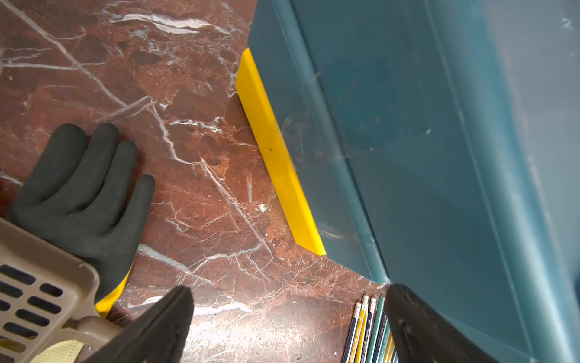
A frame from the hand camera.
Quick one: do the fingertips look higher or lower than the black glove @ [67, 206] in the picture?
lower
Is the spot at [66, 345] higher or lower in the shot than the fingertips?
lower
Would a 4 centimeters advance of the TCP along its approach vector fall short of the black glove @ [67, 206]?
yes
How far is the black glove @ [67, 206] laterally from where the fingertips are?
left: 0.187 meters
